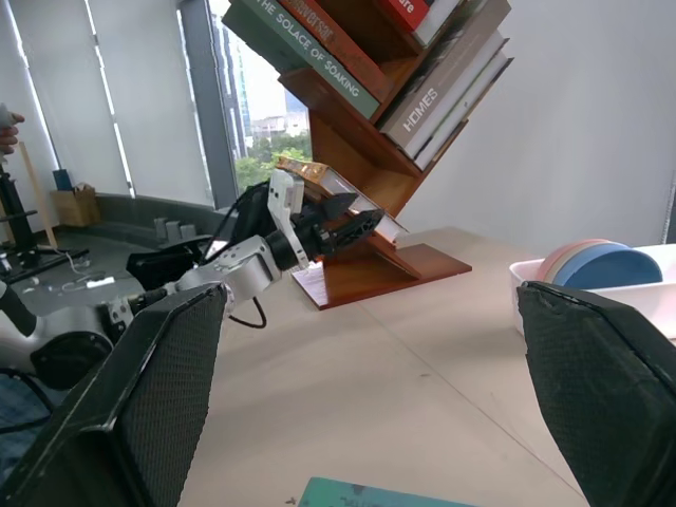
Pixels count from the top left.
The spot at x=655, y=454 — depth?
From where the picture was taken, the spot at x=655, y=454 is about 5.8 centimeters away.
Please tell me the depth of the spot at x=427, y=380 as seen from the camera.
The spot at x=427, y=380 is at a depth of 44.3 centimeters.
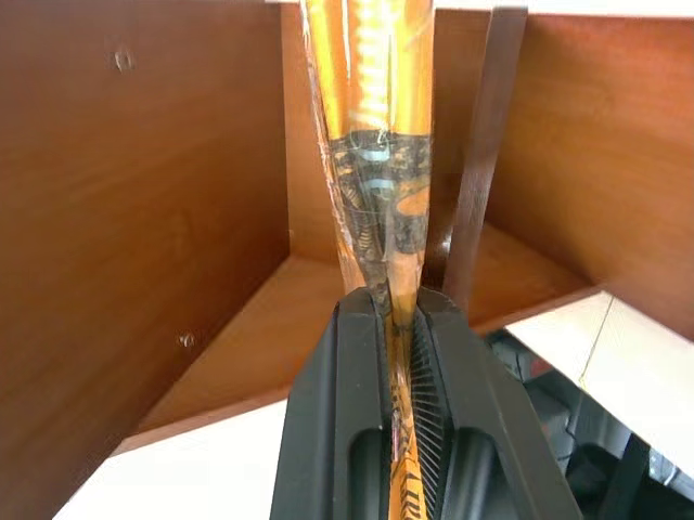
The spot at x=632, y=124 — depth?
From where the picture was taken, the spot at x=632, y=124 is about 25.0 centimeters away.
Please tell me the depth of the spot at x=375, y=219 as seen from the camera.
The spot at x=375, y=219 is at a depth of 7.8 centimeters.
